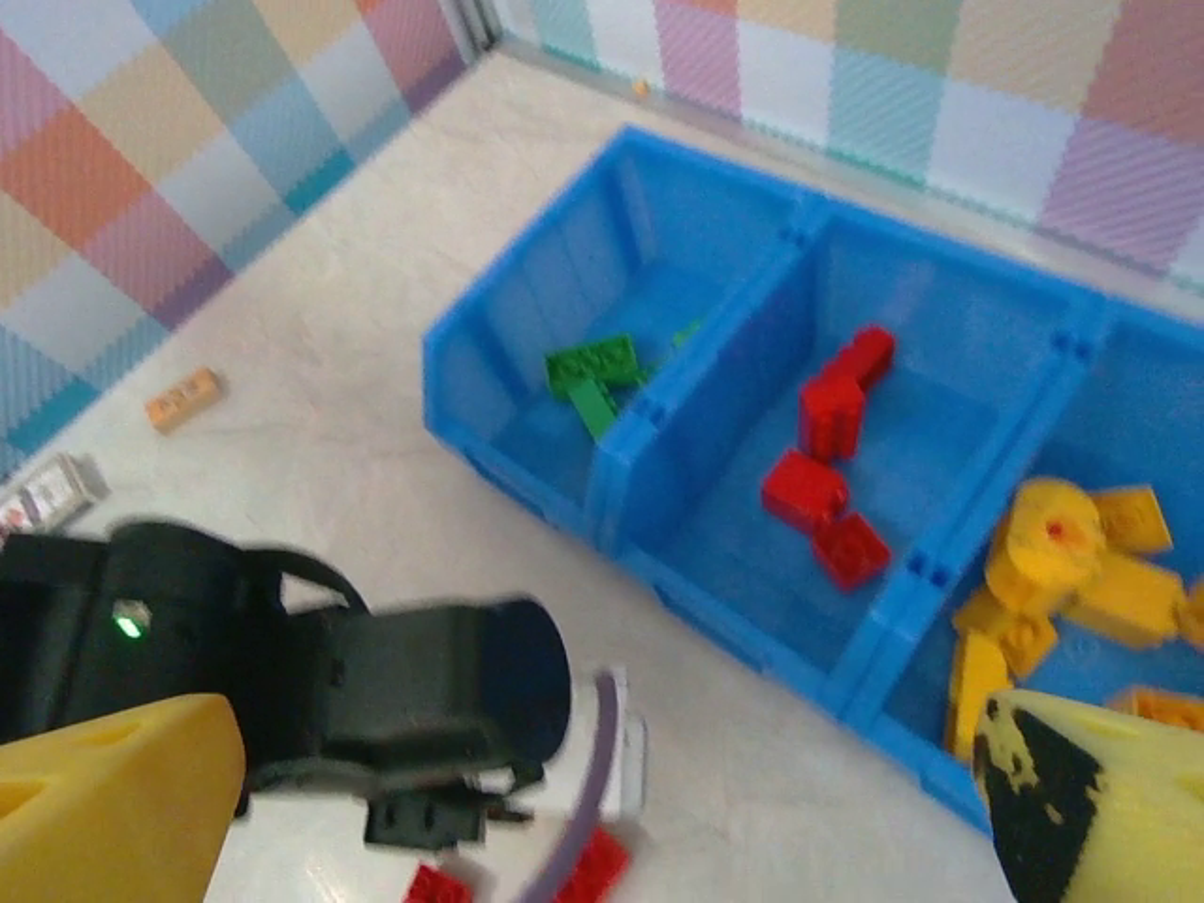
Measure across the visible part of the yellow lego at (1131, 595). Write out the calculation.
True size ≈ 4.1 cm
Opposite edges: (1114, 638), (1145, 564)
Size in pixels = √((1145 - 1114)² + (638 - 564)²) = 80 px
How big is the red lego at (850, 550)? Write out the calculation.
True size ≈ 3.7 cm
Opposite edges: (832, 524), (871, 579)
Size in pixels = √((871 - 832)² + (579 - 524)²) = 67 px
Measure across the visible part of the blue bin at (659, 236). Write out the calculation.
True size ≈ 24.2 cm
Opposite edges: (486, 474), (694, 152)
Size in pixels = √((694 - 486)² + (474 - 152)²) = 383 px
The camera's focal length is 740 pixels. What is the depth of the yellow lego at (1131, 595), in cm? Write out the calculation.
Depth = focal length · true size / size in pixels = 740 · 4.1 / 80 = 37.9 cm
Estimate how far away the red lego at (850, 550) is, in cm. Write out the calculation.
Depth = focal length · true size / size in pixels = 740 · 3.7 / 67 = 40.9 cm
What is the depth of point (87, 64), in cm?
58.5
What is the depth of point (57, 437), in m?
0.647
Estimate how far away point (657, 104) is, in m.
0.691
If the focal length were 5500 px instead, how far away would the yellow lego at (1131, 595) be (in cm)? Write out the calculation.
Depth = focal length · true size / size in pixels = 5500 · 4.1 / 80 = 281.9 cm
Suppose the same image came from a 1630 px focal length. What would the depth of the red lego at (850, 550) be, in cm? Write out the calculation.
Depth = focal length · true size / size in pixels = 1630 · 3.7 / 67 = 90.0 cm
